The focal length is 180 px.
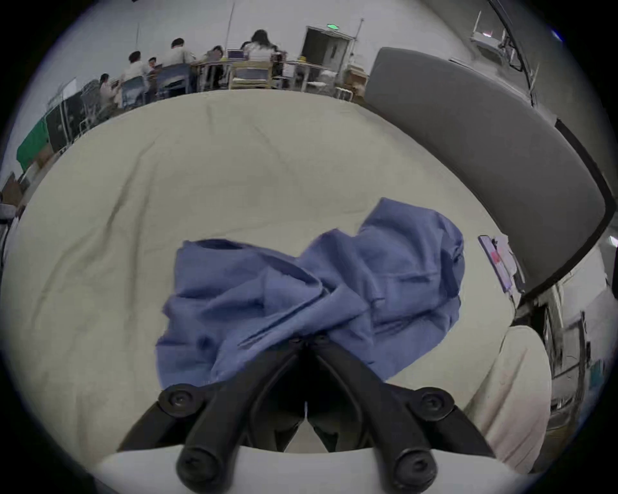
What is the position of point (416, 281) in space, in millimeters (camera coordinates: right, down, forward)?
(101, 31, 151)

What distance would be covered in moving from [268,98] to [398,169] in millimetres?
673

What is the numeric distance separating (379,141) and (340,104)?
58.7 centimetres

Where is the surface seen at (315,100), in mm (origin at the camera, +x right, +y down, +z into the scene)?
(35, -807, 785)

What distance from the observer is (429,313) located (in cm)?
15.8

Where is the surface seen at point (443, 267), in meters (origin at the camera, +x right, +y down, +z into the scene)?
(0.141, 0.021, 0.159)

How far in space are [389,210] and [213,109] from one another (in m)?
0.68

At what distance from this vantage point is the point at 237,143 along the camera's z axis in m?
0.34

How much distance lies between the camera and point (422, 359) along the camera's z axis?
6.35 inches

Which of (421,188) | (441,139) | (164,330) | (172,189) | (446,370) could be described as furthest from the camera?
(441,139)

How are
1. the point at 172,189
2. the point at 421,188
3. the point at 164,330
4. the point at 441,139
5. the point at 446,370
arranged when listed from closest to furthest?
the point at 164,330 < the point at 446,370 < the point at 172,189 < the point at 421,188 < the point at 441,139

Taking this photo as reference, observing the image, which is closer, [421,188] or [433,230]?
[433,230]

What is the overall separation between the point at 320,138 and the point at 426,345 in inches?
19.31

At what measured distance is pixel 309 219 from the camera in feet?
0.81

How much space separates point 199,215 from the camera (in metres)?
0.21

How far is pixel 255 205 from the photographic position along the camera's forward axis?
0.24m

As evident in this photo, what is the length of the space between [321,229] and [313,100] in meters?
0.94

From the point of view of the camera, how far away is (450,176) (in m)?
0.57

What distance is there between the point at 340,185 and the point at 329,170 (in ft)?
0.15

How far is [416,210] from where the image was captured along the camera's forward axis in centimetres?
18.9

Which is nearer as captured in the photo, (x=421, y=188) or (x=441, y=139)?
(x=421, y=188)

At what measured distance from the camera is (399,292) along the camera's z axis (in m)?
0.15

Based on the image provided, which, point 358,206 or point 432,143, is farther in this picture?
point 432,143
